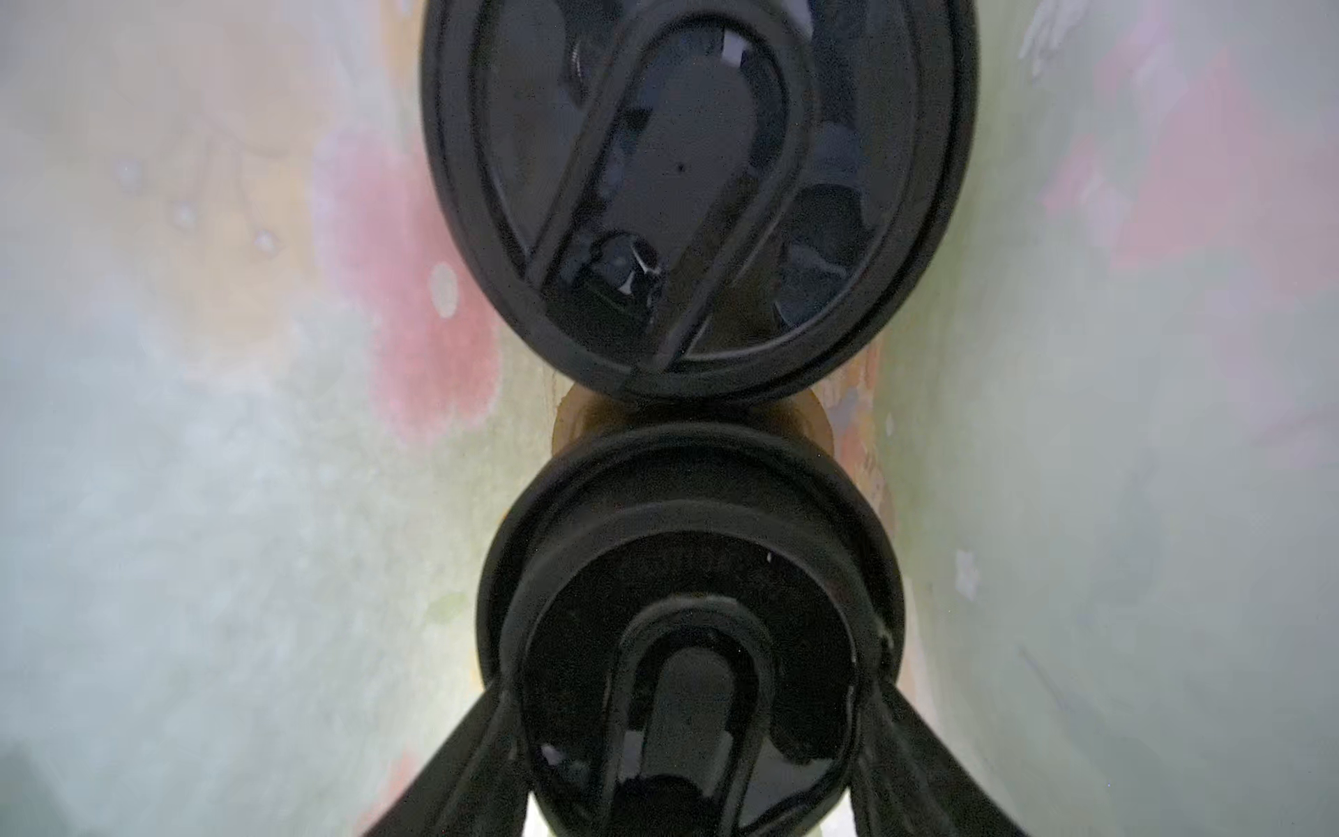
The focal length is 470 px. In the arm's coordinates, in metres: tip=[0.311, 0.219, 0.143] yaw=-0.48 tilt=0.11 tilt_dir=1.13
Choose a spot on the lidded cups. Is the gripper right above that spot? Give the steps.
Lidded cups: at (689, 579)
Spot straight below the gripper: (683, 680)
Offset right in the picture ≈ 0.001 m
Offset up in the picture ≈ 0.032 m
Picture right, in the arm's axes = (cos(yaw), sin(yaw)) = (cos(-0.48), sin(-0.48)) = (0.887, -0.462)
Picture up, in the arm's axes = (-sin(yaw), cos(yaw)) = (0.462, 0.887)
Move = offset right * picture right + offset up * picture up = 0.001 * (0.887, -0.462) + 0.032 * (0.462, 0.887) = (0.016, 0.028) m
New position = tip + move = (0.311, 0.219) + (0.016, 0.028) = (0.327, 0.247) m
Length of the move = sqrt(0.016^2 + 0.028^2) = 0.032 m
Lined up (within 0.02 m)? 0.032 >= 0.02, so no
